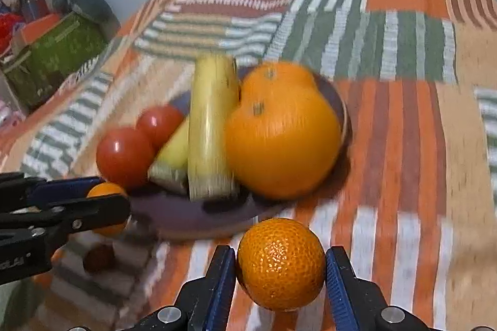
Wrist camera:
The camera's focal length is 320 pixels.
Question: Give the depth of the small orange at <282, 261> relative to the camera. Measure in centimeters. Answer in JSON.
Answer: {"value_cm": 10.4}

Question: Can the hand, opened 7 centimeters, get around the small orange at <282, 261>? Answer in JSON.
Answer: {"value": true}

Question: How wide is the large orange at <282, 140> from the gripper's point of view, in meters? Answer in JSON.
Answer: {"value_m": 0.065}

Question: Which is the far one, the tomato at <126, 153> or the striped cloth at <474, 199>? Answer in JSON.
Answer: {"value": "tomato"}

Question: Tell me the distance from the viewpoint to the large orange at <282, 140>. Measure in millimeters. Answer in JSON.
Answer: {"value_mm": 155}

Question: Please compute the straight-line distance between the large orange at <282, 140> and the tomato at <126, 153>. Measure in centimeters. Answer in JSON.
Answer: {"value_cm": 12.5}

